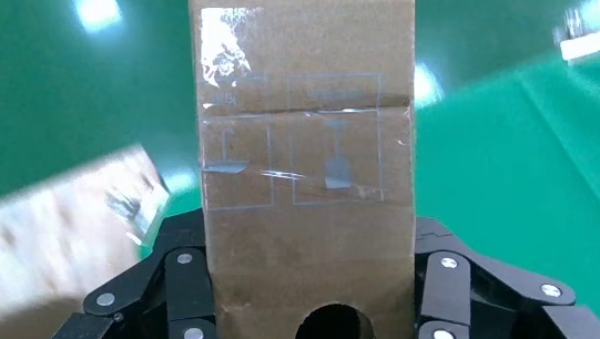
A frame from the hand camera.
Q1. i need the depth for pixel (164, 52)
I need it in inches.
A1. Around 25.9 in

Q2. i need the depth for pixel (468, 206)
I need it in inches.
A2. Around 24.3 in

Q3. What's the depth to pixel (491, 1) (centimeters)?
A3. Around 75.2 cm

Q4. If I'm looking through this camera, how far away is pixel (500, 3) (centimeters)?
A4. Around 75.2 cm

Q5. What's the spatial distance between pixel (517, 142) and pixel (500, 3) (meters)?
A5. Around 0.235 m

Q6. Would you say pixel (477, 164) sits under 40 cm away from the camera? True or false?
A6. False

